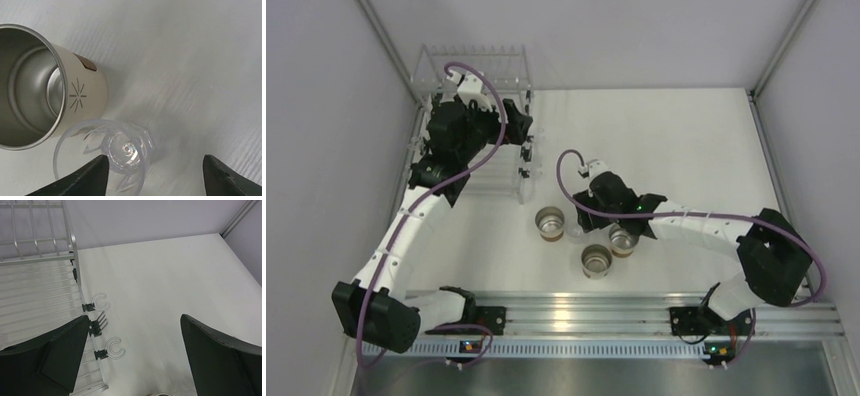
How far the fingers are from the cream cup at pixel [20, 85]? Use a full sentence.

The gap from the gripper tips to the cream cup at pixel [20, 85] is around 13.5 cm.

